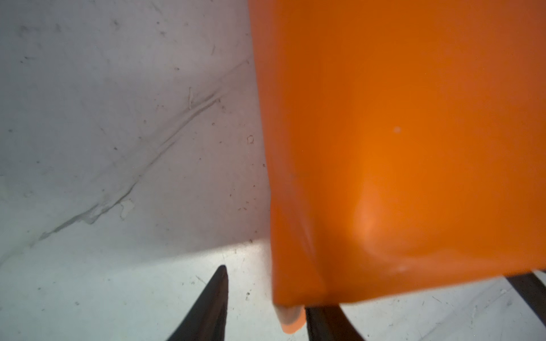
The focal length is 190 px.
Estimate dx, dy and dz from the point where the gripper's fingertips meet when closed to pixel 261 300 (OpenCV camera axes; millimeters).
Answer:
(-3, 32, 35)

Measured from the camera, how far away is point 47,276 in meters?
0.103

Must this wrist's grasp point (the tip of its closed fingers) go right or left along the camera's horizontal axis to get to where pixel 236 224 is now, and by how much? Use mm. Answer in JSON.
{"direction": "left", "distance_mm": 19}

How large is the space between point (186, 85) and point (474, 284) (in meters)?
0.262

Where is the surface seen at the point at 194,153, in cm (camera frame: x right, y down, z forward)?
(-4.0, -0.7, 10.6)

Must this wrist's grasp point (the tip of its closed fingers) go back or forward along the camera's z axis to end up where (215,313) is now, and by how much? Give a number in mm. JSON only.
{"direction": "back", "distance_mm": 22}

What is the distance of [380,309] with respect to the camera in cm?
14.8

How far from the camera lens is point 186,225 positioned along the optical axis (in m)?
0.112

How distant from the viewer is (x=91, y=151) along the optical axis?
97mm

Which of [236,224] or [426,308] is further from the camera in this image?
[426,308]

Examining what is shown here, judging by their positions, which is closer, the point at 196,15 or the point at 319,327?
the point at 319,327

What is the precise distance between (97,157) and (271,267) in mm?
115

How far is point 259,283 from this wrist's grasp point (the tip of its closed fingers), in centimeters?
3.8

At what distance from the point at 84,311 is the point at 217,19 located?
16.8 cm

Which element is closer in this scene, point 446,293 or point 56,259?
point 56,259

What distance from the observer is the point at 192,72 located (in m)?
0.099

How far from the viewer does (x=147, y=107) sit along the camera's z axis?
0.323 feet

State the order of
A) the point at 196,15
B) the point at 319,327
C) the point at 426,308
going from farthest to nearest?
the point at 426,308, the point at 196,15, the point at 319,327

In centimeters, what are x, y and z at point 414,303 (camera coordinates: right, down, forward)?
(11.7, 10.1, 15.3)

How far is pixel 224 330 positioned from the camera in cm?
8.5

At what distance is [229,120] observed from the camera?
10.7 centimetres

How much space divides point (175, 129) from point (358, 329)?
18.6 centimetres

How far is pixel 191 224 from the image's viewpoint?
0.368 feet

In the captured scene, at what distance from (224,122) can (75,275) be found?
114 millimetres

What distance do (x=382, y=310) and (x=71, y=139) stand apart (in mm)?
226

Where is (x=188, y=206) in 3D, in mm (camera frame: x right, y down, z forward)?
(-46, 20, 110)

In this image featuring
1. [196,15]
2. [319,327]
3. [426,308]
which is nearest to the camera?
[319,327]
